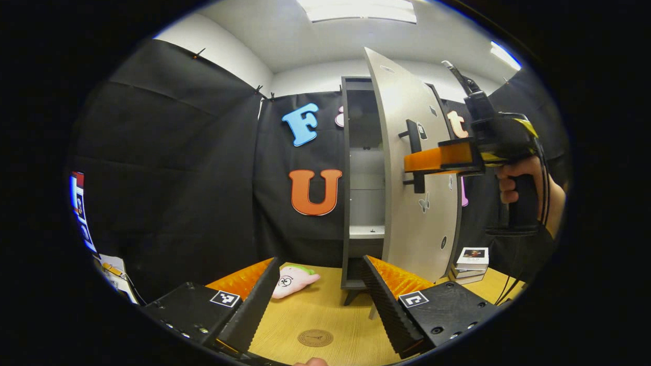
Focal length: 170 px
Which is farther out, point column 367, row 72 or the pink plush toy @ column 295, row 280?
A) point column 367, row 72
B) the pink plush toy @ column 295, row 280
A
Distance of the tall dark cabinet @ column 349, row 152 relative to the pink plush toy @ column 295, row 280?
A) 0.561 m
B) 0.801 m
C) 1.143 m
A
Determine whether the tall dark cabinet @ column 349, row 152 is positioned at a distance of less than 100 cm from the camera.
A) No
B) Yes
B
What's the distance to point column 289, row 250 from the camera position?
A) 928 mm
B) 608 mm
A
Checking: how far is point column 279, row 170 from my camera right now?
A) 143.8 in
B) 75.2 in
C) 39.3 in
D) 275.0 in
C
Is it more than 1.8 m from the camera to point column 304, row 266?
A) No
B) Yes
A
